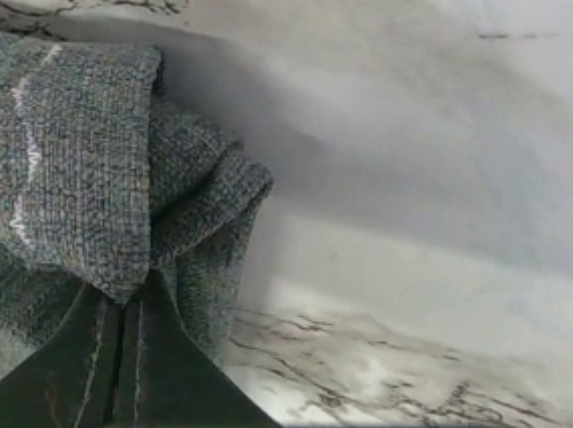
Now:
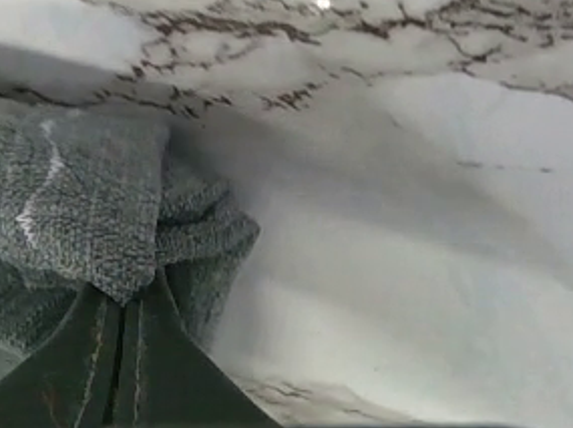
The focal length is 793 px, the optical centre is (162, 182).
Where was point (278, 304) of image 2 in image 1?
[287, 226]
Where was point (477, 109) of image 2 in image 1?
out of view
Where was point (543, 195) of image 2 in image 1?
out of view
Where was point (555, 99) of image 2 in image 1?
out of view
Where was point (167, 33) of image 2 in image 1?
out of view
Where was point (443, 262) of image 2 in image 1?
[469, 160]
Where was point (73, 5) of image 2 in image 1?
out of view
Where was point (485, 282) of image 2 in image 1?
[520, 180]
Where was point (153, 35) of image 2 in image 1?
out of view
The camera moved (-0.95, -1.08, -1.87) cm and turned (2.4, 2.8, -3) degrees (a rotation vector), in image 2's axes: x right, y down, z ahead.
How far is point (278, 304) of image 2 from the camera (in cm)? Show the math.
Same point in image 1: (287, 226)
Lens distortion: small
With the camera's turn undone = (287, 226) rotated by (-2.4, -2.8, 3) degrees = (245, 264)
Parallax in y = 264 - 304 = -40 px
Pixels from centre = 264 - 182 = 82 px
Depth = (focal length · move down - pixels from centre · move ahead) / parallax = (793 · (-1.08) - 82 · (-1.87)) / (-40) = (-856.44 - (-153.34)) / (-40) = -703.1 / (-40) = 17.6 cm
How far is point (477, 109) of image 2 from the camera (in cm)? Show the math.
Same point in image 1: out of view, so can't triangulate
Depth by eye ≈ 13.0 cm
